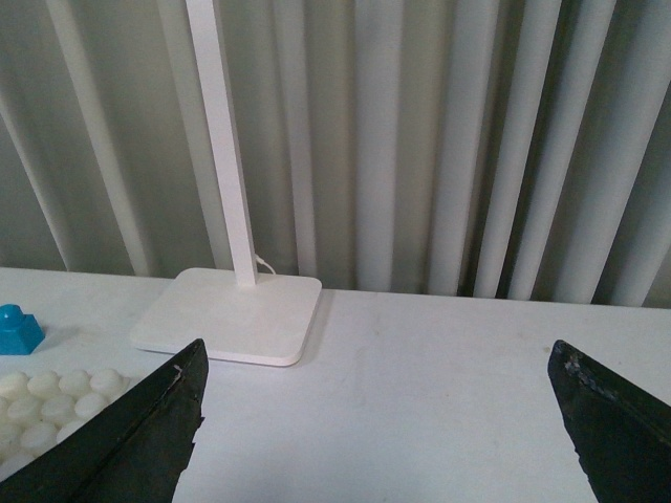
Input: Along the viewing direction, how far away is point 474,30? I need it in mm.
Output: approximately 426 millimetres
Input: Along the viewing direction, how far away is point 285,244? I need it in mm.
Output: approximately 618 millimetres
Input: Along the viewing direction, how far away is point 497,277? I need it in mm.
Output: approximately 554 millimetres
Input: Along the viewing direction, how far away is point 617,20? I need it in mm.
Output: approximately 423 millimetres
